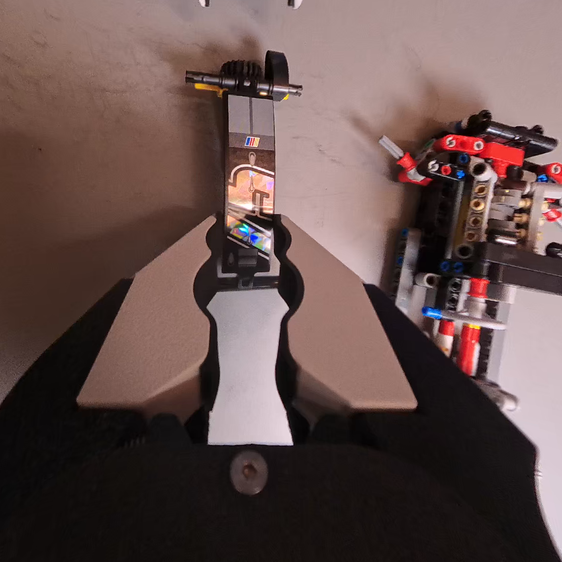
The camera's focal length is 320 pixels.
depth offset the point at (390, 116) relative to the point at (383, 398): 0.115 m
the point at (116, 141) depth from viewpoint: 0.149 m
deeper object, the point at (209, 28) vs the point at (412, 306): The point at (412, 306)
